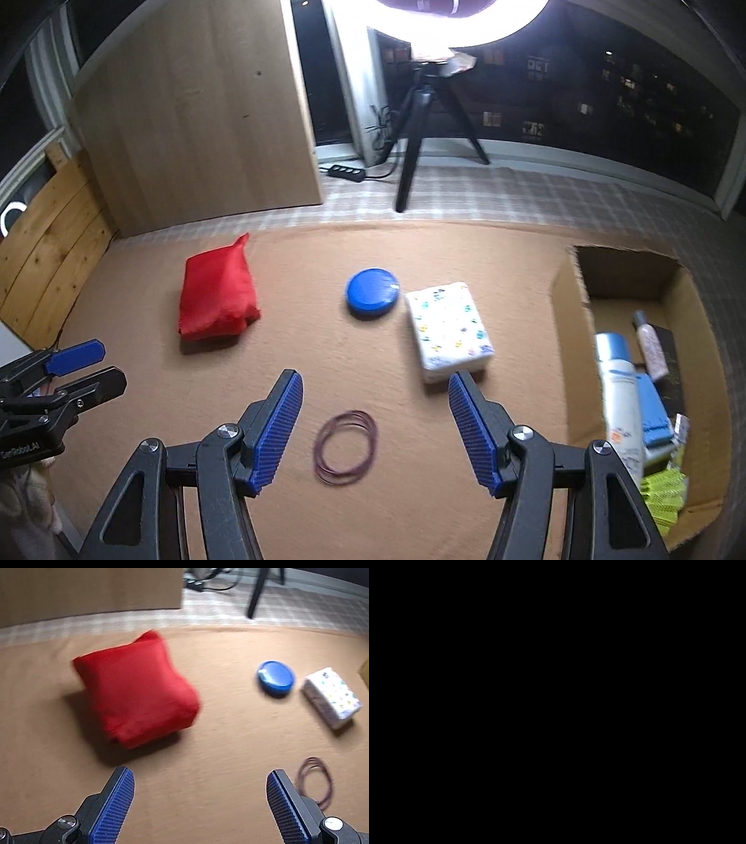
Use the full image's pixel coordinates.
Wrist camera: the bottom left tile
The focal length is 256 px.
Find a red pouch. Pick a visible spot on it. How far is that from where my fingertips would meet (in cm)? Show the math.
Where the fingertips would meet: at (198, 769), depth ≈ 13.1 cm
Red pouch: at (136, 694), depth ≈ 21.6 cm
Forward = object depth − fingertip depth = 21.6 − 13.1 = 8.5 cm
Right of the fingertips ≈ -5.4 cm
Down from the fingertips ≈ -4.3 cm
Distance = √(forward² + right² + down²) = √(8.5² + (-5.4)² + (-4.3)²) = 10.9 cm
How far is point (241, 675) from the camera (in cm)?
30.6
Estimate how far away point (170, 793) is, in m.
0.215
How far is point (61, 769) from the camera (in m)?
0.207
